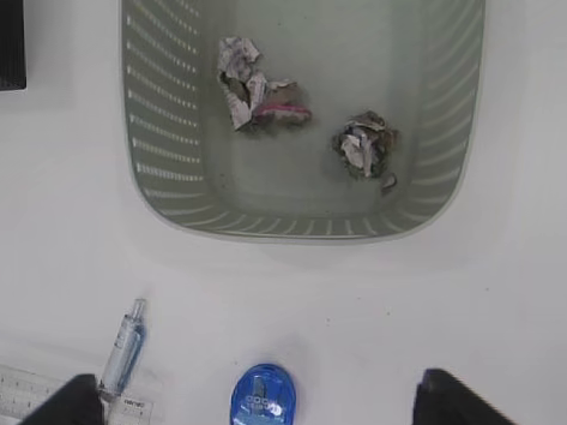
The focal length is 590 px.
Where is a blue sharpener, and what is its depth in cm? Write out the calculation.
Pixel: (264, 402)
Edge pixels: (232, 398), (295, 403)
Span in the image = √((295 − 232)² + (403 − 398)²) = 63 px
Real span ≈ 3.6 cm
Distance from the camera = focal length × real span ÷ span in the image = 590 × 3.6 ÷ 63 = 33.7 cm
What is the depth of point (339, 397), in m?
0.345
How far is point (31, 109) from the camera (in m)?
0.372
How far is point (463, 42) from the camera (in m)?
0.276
